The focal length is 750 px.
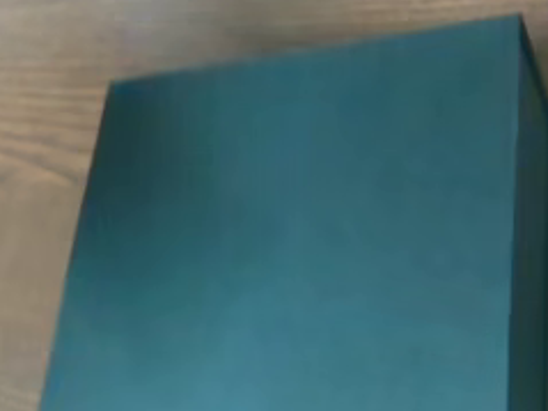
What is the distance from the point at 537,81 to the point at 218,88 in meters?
0.138

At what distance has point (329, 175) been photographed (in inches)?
11.54

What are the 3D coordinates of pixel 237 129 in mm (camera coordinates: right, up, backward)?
(-15, 32, -325)

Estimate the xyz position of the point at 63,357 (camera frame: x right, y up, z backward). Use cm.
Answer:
(-9.1, -6.6, -32.7)

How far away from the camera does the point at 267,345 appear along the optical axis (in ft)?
0.915

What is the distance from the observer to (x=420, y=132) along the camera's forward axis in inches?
11.03

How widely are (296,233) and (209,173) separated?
55 mm

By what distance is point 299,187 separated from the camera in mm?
298

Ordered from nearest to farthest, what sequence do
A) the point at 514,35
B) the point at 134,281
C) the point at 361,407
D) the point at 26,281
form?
the point at 361,407, the point at 514,35, the point at 134,281, the point at 26,281

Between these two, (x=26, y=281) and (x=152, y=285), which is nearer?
(x=152, y=285)

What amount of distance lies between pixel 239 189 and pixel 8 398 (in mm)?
232

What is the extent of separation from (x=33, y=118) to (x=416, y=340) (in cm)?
37.0

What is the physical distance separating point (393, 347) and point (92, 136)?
0.304 metres

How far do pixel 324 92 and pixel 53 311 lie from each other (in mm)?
240

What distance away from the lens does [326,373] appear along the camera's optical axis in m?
0.263

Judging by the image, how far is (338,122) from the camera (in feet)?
0.986

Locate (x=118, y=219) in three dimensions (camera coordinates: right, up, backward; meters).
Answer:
(-0.069, -0.007, -0.341)

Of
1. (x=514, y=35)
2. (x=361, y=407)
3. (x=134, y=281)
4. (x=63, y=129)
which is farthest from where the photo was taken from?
(x=63, y=129)

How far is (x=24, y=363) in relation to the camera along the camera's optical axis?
45.3 centimetres

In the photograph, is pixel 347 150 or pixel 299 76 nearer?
pixel 347 150

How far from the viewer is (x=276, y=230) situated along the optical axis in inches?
11.65

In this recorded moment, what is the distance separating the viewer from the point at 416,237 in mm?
265

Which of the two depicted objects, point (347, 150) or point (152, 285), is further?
point (152, 285)
